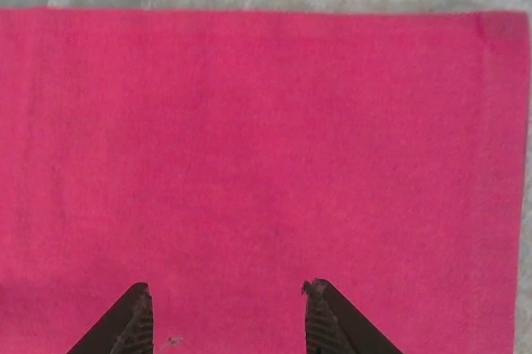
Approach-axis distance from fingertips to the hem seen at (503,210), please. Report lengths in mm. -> 106 mm.
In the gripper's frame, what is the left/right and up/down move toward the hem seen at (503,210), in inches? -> Right by 5.3 in, down by 1.9 in.
